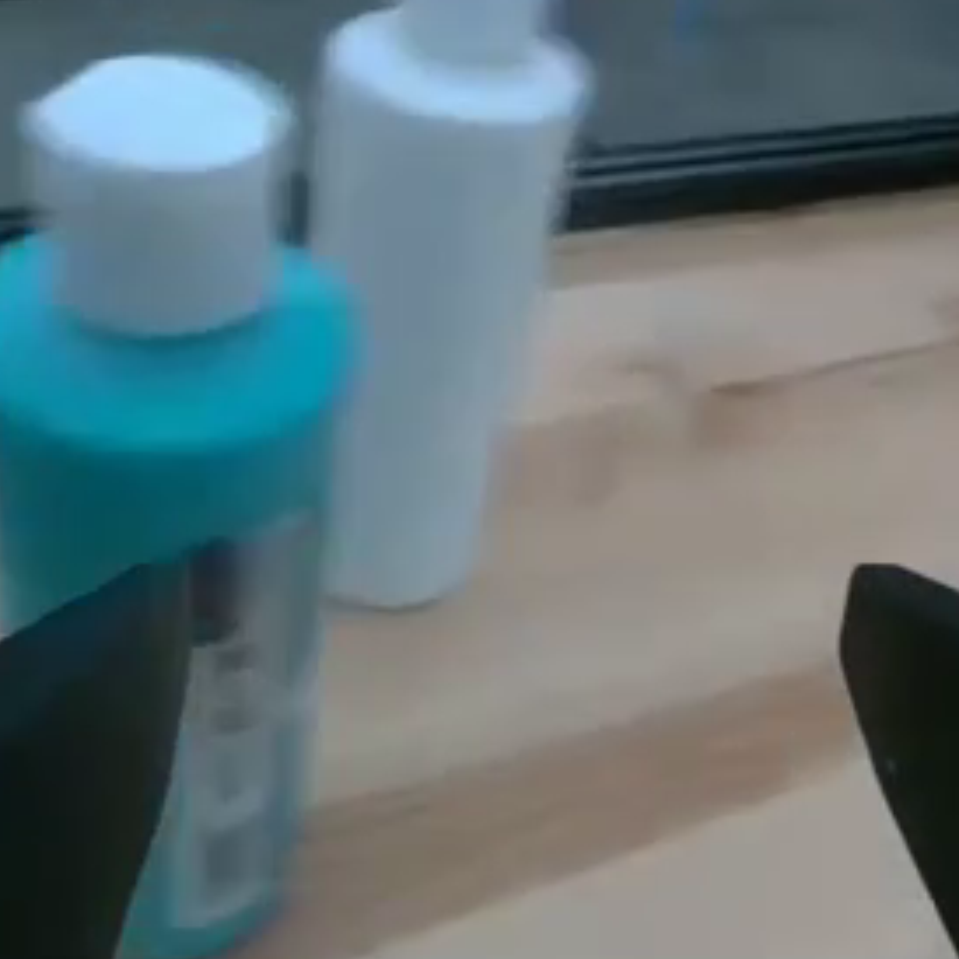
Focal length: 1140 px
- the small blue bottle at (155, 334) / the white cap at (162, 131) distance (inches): 1
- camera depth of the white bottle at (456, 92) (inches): 8
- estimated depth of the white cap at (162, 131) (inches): 5
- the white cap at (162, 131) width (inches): 1
